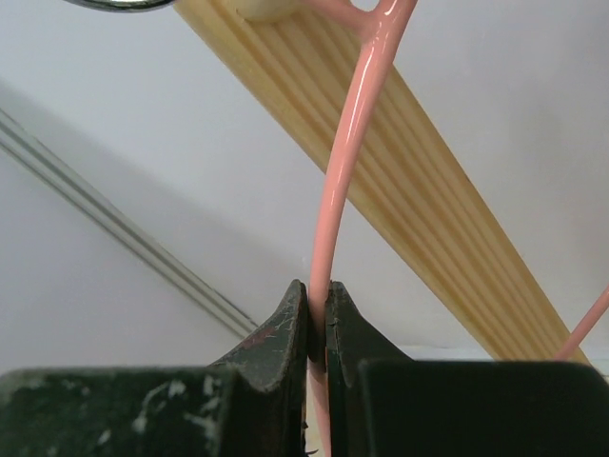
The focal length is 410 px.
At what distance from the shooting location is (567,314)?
1.573ft

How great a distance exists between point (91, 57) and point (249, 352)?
0.50 meters

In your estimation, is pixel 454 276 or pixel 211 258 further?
pixel 211 258

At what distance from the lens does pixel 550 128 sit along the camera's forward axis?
33.2 centimetres

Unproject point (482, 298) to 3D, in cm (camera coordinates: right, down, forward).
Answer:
(9.5, 3.7, 21.2)

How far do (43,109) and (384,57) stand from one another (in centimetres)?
60.3

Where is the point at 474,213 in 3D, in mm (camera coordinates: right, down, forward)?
(83, -7, 195)

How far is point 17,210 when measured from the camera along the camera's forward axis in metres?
0.62

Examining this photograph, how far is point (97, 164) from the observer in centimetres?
62.2

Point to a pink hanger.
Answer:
(341,171)

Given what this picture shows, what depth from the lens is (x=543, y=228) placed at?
40.6 cm

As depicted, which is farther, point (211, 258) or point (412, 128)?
point (211, 258)

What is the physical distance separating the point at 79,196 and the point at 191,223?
18.2 cm

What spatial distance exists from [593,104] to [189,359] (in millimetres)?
705

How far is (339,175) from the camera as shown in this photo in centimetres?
11.6

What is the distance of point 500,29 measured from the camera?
0.973ft

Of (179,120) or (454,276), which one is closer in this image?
(454,276)

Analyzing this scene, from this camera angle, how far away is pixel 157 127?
0.52m
